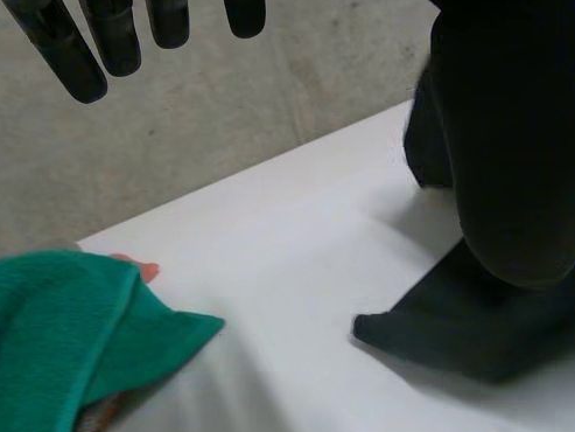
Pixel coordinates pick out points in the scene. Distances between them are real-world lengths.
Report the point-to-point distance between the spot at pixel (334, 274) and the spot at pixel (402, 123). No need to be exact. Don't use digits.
thirty-six centimetres

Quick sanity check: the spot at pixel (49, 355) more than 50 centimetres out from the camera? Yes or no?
no

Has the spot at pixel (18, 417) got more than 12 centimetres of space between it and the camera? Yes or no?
yes

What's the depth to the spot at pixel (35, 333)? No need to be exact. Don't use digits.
twenty-six centimetres

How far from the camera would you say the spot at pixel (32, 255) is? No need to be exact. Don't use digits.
twenty-nine centimetres

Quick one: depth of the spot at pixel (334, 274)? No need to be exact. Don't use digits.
thirty-five centimetres

